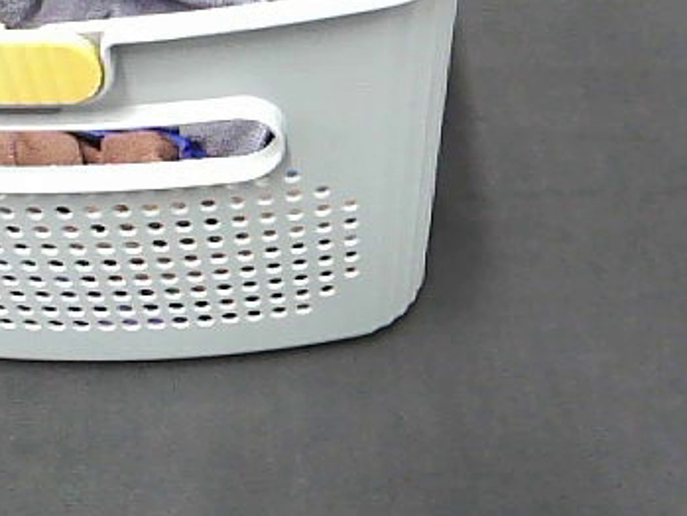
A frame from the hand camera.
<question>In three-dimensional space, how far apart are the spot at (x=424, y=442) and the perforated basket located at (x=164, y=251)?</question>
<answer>0.135 metres</answer>
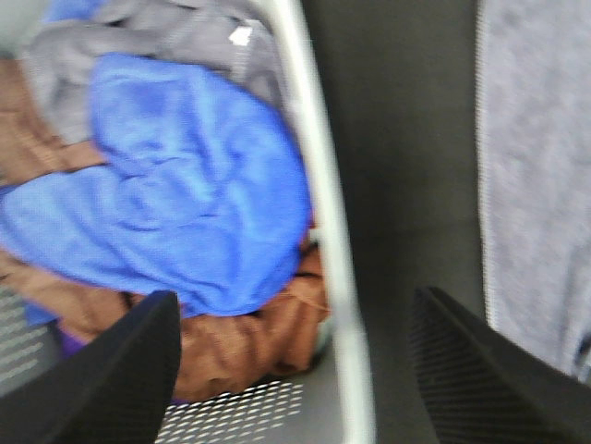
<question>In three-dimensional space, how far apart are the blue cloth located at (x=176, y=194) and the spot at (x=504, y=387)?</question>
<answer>0.281 metres</answer>
